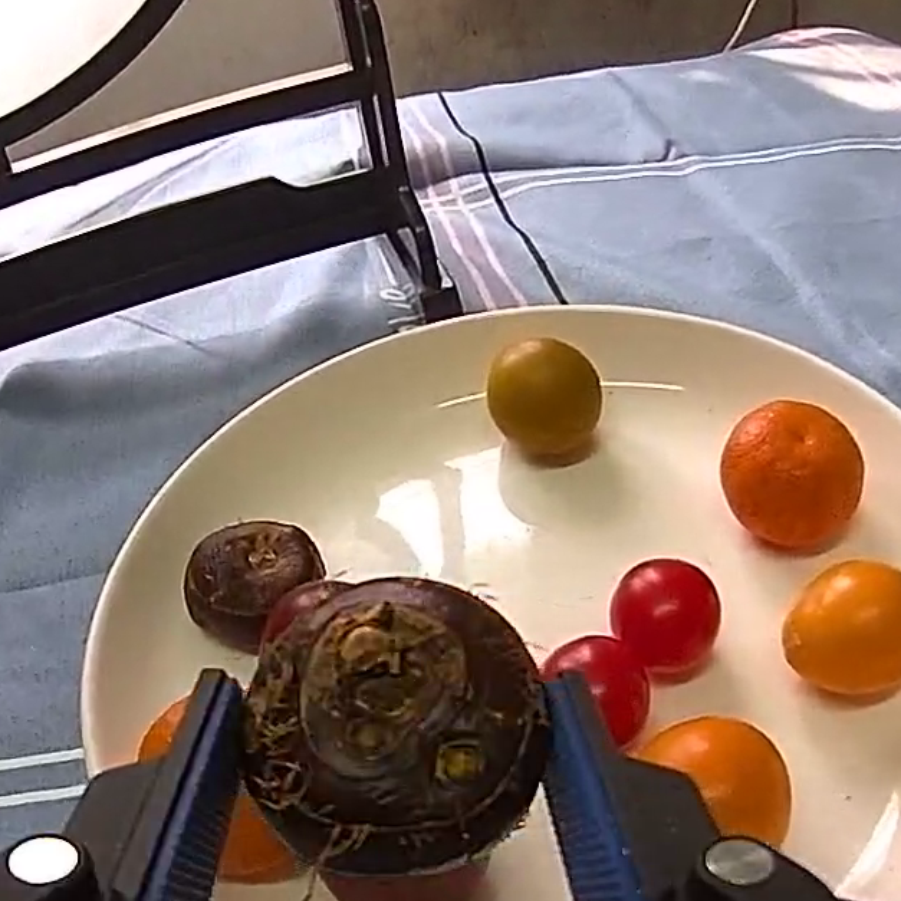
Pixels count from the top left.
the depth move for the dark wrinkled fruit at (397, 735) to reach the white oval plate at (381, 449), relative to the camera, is farther
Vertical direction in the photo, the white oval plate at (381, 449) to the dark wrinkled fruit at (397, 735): down.
